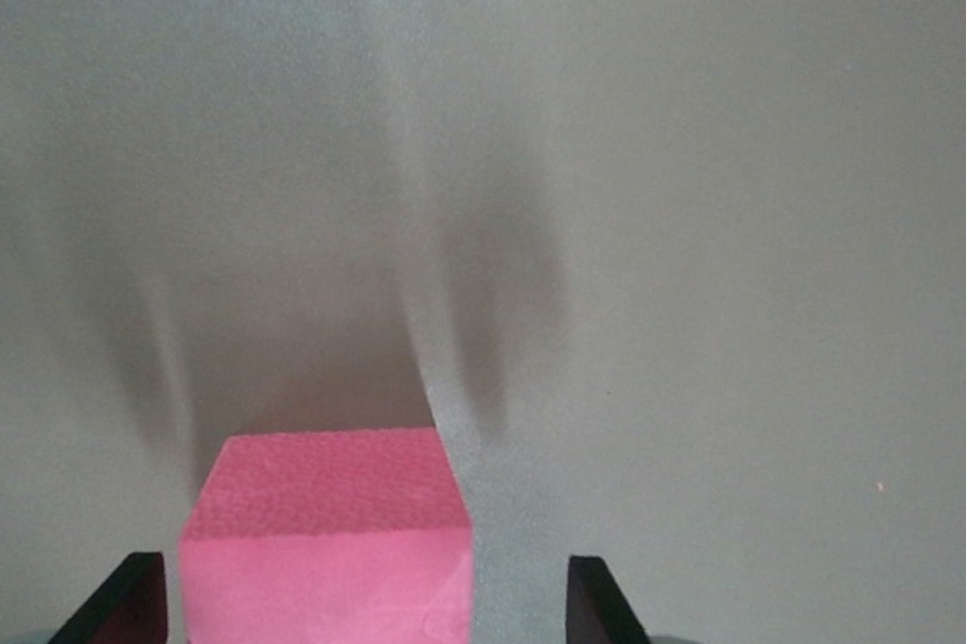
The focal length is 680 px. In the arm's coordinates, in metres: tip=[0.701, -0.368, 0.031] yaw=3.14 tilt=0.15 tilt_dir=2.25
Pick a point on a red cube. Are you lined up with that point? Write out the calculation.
Red cube: at (324, 586)
Going straight down, the gripper lands at: (365, 594)
Offset right in the picture ~ -0.008 m
Offset up in the picture ~ 0.020 m
Picture right, in the arm's axes = (cos(yaw), sin(yaw)) = (cos(3.14), sin(3.14)) = (-1.000, 0.002)
Picture up, in the arm's axes = (-sin(yaw), cos(yaw)) = (-0.002, -1.000)
Move = offset right * picture right + offset up * picture up = -0.008 * (-1.000, 0.002) + 0.020 * (-0.002, -1.000) = (0.008, -0.020) m
New position = tip + move = (0.701, -0.368) + (0.008, -0.020) = (0.709, -0.388) m
Distance to move = sqrt(0.008**2 + (-0.020)**2) = 0.022 m
Lined up (within 0.02 m)? 0.022 >= 0.02, so no
